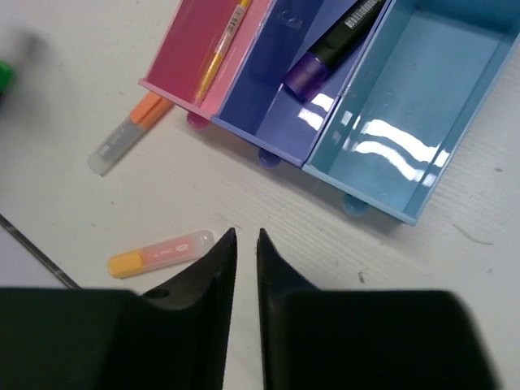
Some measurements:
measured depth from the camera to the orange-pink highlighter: 303 mm
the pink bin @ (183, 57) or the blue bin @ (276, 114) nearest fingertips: The blue bin
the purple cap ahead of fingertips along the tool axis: 162 mm
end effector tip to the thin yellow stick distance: 221 mm
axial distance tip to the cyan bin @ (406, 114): 129 mm
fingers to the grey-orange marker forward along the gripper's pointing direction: 177 mm
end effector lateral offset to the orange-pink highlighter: 88 mm to the left
